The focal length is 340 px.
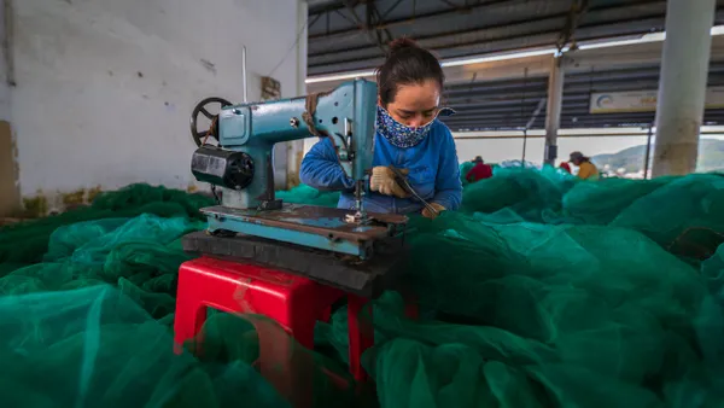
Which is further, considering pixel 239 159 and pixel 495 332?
pixel 239 159

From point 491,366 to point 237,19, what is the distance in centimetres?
453

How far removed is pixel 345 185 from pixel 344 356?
74 centimetres

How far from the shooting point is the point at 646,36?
23.6ft

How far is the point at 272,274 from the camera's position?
2.74 feet

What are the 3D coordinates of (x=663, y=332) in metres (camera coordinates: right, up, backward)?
(0.58, -0.25, -0.64)

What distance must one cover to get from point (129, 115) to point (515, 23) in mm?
7102

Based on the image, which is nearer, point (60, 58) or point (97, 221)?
point (97, 221)

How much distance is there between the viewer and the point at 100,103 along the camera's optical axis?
2.61m

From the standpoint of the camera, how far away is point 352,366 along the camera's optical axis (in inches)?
30.3

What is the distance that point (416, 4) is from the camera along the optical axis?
639 cm

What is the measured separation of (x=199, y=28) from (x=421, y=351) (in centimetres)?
396

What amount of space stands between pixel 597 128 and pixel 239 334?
19785 millimetres

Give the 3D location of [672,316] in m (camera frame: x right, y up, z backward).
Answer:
(0.65, -0.23, -0.70)

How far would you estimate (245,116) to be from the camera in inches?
44.1

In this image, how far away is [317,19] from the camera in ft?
23.2

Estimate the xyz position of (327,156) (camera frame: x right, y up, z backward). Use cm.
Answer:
(-15, 21, -151)

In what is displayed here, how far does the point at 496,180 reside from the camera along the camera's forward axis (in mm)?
2908

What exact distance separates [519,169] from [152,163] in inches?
146

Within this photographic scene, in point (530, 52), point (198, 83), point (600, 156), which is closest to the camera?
point (198, 83)

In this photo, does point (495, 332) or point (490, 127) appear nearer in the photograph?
point (495, 332)

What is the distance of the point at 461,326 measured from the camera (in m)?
0.72

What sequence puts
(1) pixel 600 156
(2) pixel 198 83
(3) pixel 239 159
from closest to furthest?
(3) pixel 239 159
(2) pixel 198 83
(1) pixel 600 156
